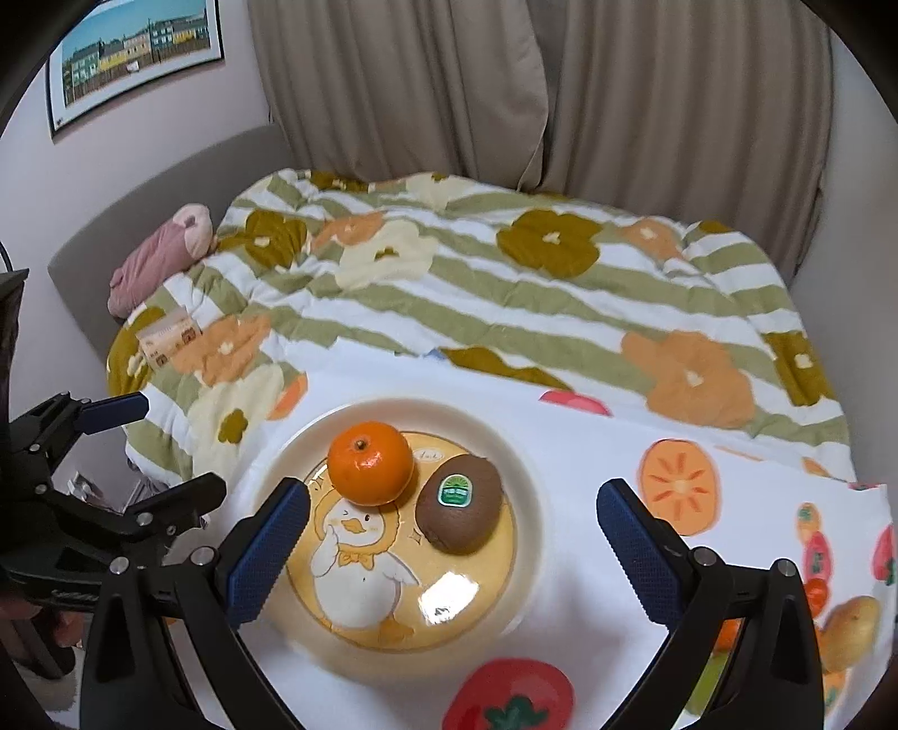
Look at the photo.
how wide is the kiwi, more than 3 cm? Return JSON. Answer: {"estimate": true}
What depth would a depth sensor at the camera report for the plate (cm)? Return JSON. Answer: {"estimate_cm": 21}
From the camera, how far is the kiwi (cm)? Return JSON. Answer: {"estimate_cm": 18}
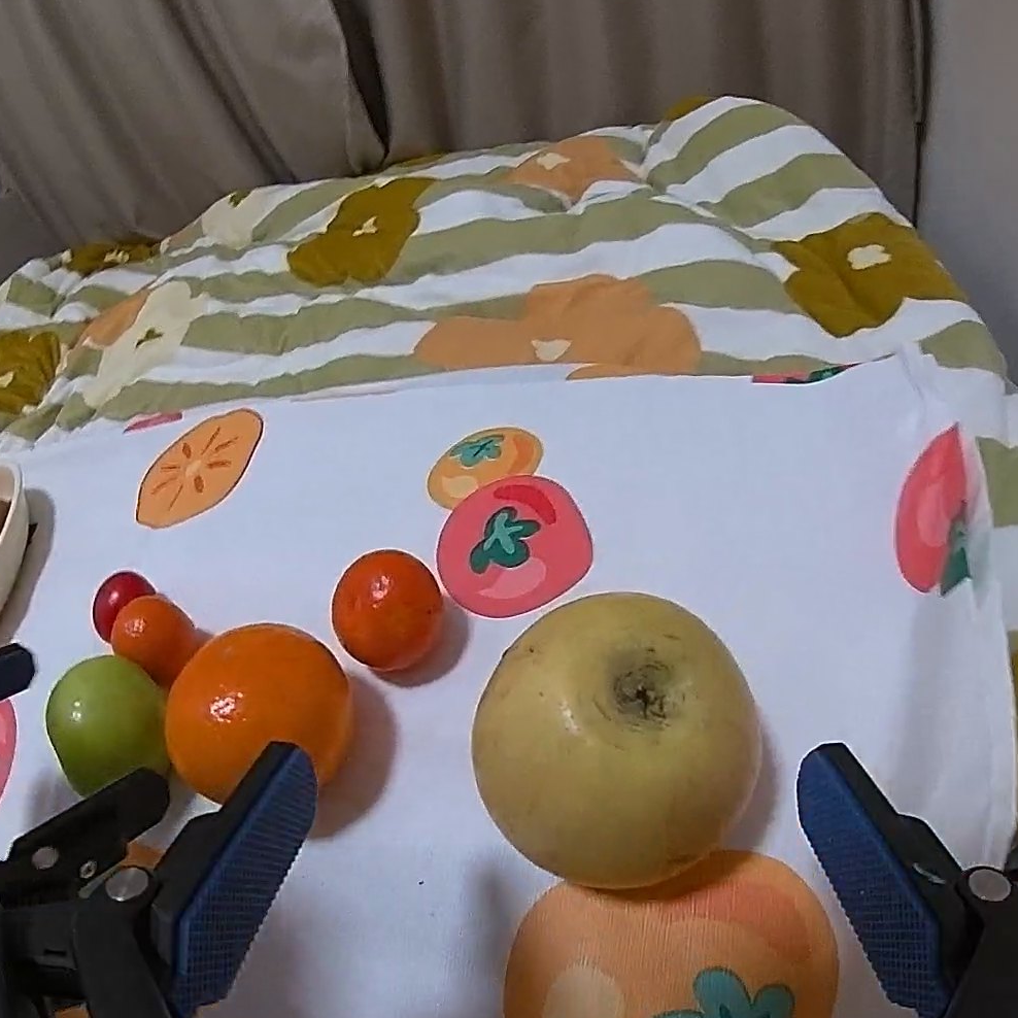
how wide is the yellow apple, more than 5 cm? Return JSON. Answer: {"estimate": true}
What depth would a depth sensor at the camera report for the yellow apple (cm)? Return JSON. Answer: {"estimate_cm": 12}
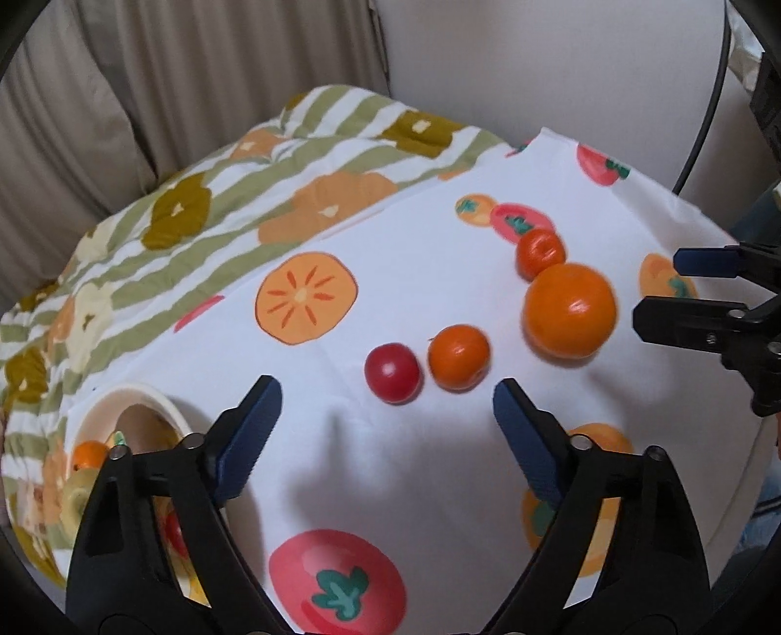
What depth would a depth sensor at the camera report for the cream bowl (cm)? Return JSON. Answer: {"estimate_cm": 14}
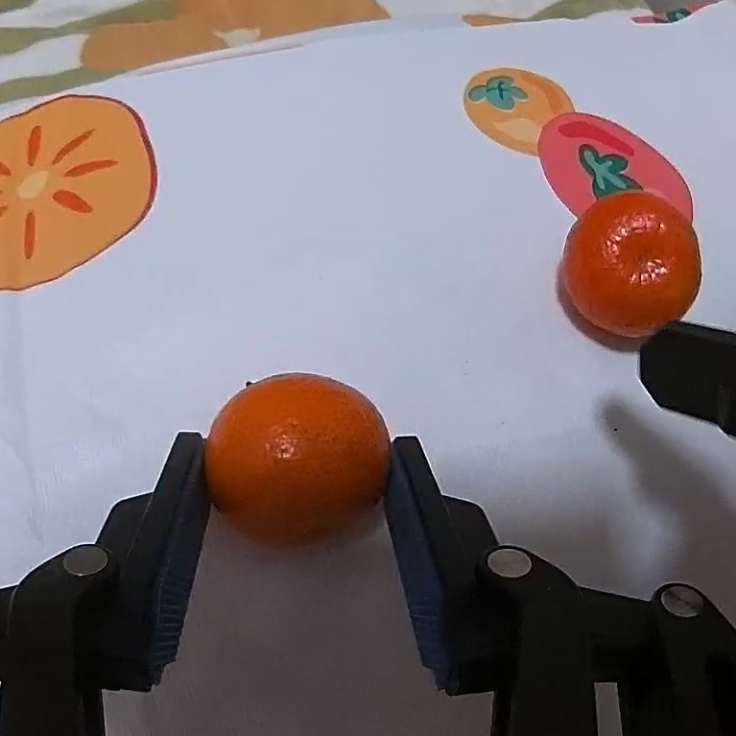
What depth would a depth sensor at the camera report for the white fruit-print cloth (cm)? Return JSON. Answer: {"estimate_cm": 16}
